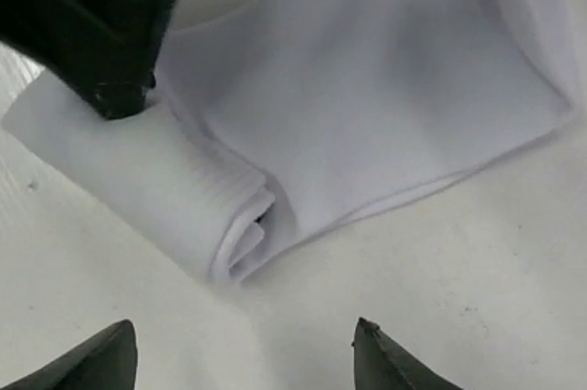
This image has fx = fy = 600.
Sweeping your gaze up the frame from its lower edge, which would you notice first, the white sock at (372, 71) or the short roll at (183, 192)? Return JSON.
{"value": "the short roll"}
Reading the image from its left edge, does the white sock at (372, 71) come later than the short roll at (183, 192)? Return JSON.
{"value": "yes"}
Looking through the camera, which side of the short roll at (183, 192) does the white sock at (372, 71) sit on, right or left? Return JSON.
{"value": "right"}
